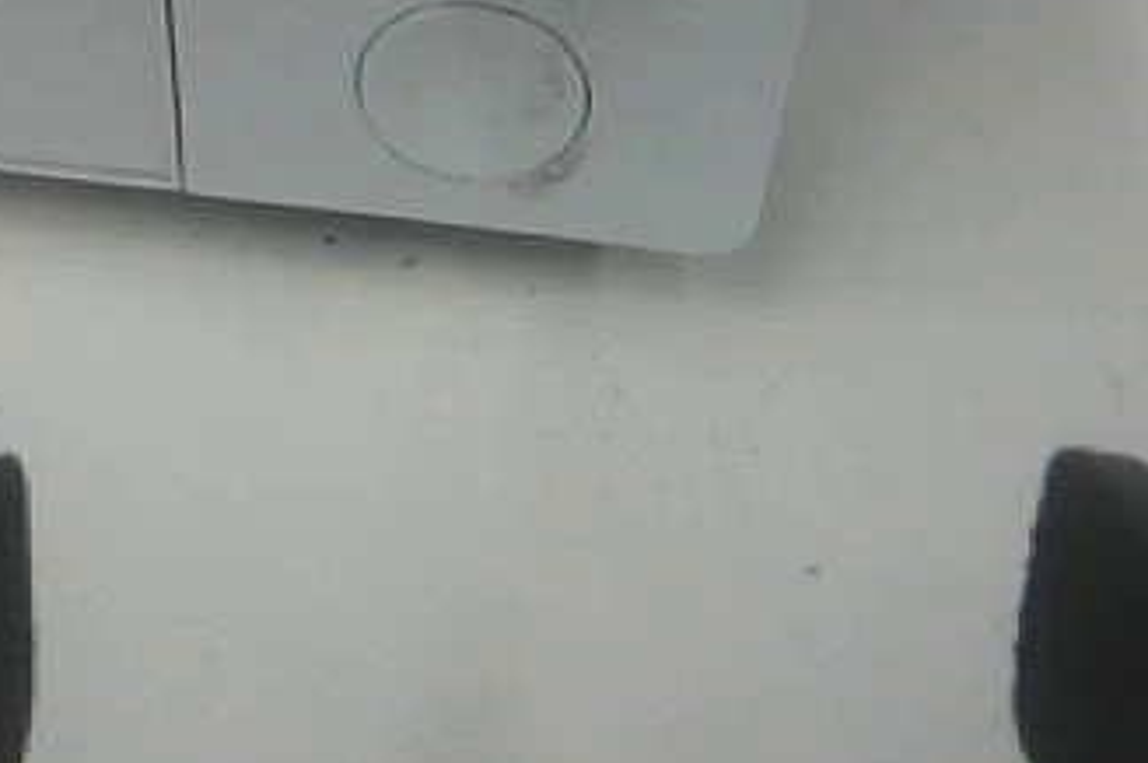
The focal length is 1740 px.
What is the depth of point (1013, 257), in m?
0.32
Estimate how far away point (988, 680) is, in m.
0.25
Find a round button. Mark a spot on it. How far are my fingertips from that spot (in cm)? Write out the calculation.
Where the fingertips would meet: pixel (537, 580), depth: about 12.0 cm
Round button: pixel (470, 89), depth: about 26.6 cm
Ahead = object depth - fingertip depth = 26.6 - 12.0 = 14.6 cm
Right of the fingertips: about -1.0 cm
Down from the fingertips: about -3.7 cm
Distance = sqrt(ahead^2 + right^2 + down^2) = sqrt(14.6^2 + (-1.0)^2 + (-3.7)^2) = 15.1 cm
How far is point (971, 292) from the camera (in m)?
0.31
